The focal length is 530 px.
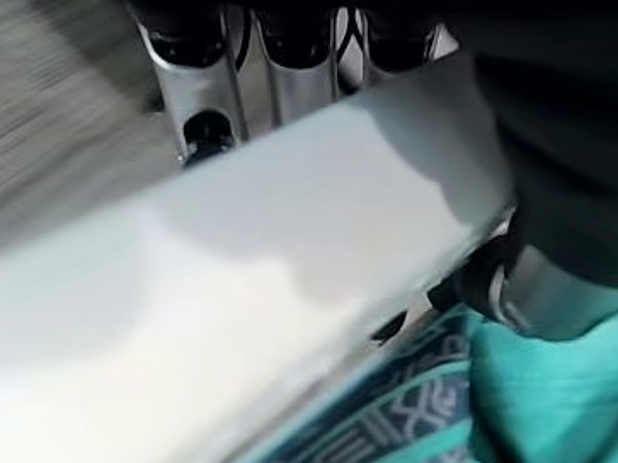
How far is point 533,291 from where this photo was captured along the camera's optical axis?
9.3 cm

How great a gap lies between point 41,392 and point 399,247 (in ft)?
0.162

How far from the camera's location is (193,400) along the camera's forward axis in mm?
68

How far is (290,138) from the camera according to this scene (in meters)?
0.077

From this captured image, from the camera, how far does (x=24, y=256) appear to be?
66mm

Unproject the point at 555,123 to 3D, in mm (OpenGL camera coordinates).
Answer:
(30, 13, -63)

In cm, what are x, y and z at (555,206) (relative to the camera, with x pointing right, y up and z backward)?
(3.7, 0.4, -7.6)

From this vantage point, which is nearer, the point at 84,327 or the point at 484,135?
the point at 84,327

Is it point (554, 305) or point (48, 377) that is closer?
point (48, 377)

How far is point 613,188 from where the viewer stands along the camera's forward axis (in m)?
0.066

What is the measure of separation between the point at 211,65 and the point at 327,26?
2.7 centimetres

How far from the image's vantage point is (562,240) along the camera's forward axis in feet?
0.262

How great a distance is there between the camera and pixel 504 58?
0.208ft

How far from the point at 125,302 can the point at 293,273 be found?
0.022 metres

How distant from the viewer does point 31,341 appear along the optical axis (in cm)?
6.4

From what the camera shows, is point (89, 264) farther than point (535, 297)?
No

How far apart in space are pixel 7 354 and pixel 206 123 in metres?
0.074

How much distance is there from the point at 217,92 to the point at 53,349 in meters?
0.072

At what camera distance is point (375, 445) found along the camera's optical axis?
95 mm

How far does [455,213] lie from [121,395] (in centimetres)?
5.4

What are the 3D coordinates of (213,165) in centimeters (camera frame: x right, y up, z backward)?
(-1.3, 0.9, -7.3)
